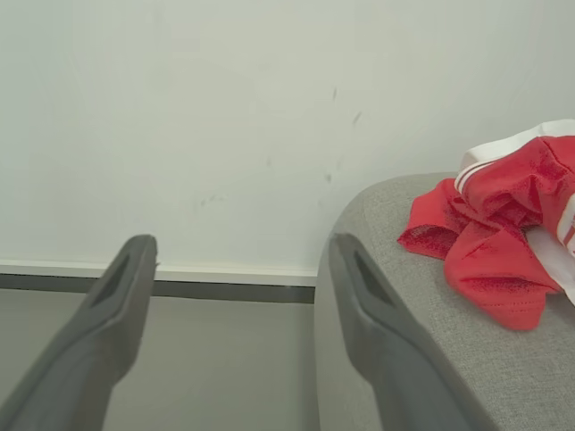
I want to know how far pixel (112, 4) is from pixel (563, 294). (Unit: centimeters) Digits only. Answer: 57.4
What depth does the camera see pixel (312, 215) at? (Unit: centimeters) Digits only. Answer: 68.4
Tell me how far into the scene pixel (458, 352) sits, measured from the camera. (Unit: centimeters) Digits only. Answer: 28.4
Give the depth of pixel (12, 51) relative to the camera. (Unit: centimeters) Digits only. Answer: 57.6
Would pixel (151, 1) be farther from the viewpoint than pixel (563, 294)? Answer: Yes
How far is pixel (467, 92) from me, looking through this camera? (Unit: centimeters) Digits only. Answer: 58.3
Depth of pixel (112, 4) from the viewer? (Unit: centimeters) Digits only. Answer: 54.4
